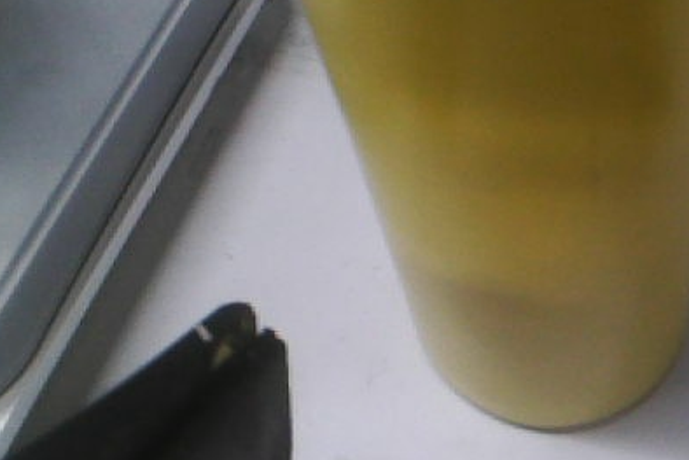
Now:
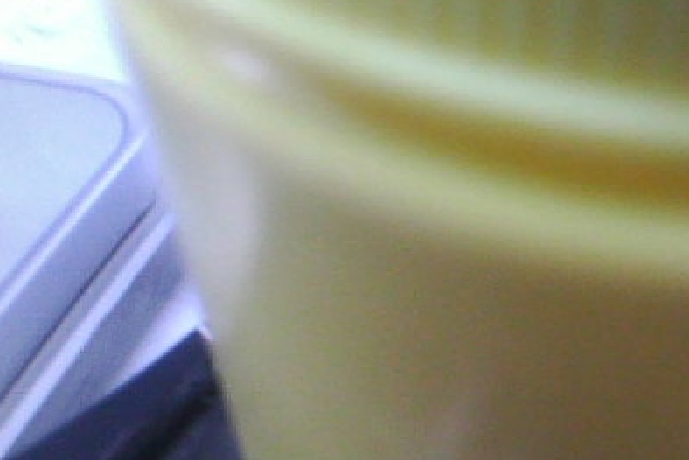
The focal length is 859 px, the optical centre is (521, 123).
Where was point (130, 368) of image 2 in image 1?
[243, 119]
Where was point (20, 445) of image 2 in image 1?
[170, 172]
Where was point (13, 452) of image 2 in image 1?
[166, 177]
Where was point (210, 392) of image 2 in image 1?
on the gripper
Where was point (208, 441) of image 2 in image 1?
on the gripper
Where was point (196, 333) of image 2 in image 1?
on the gripper
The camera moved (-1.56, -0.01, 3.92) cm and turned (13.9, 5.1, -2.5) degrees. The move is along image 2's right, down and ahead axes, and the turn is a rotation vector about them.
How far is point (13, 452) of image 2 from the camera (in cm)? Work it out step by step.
In image 1: (166, 177)
Lens distortion: small
With the camera's turn undone = (166, 177) rotated by (-13.9, -5.1, 2.5) degrees = (47, 382)
Shift in y = 382 - 452 = -70 px
Pixels from centre = 382 - 123 = 259 px
Depth = (focal length · move down - pixels from centre · move ahead) / shift = (859 · (-0.01) - 259 · 3.92) / (-70) = (-8.59 - 1015.28) / (-70) = -1023.87 / (-70) = 14.6 cm
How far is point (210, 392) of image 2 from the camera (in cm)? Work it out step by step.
In image 1: it moves with the camera, so can't triangulate
Depth by eye ≈ 9.2 cm
